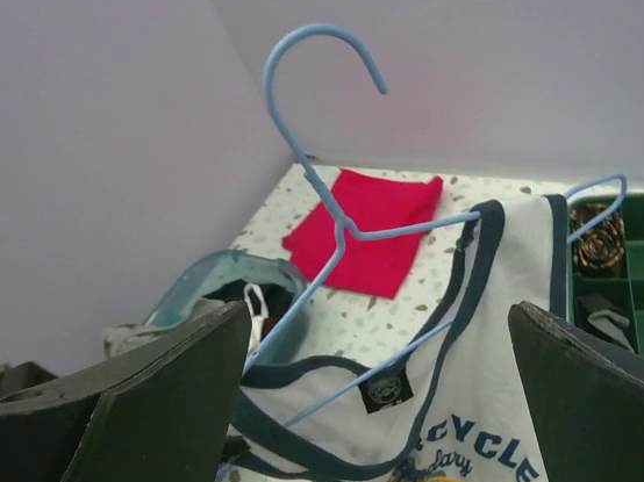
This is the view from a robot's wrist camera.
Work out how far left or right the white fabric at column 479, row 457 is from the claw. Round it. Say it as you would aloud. right by eight centimetres
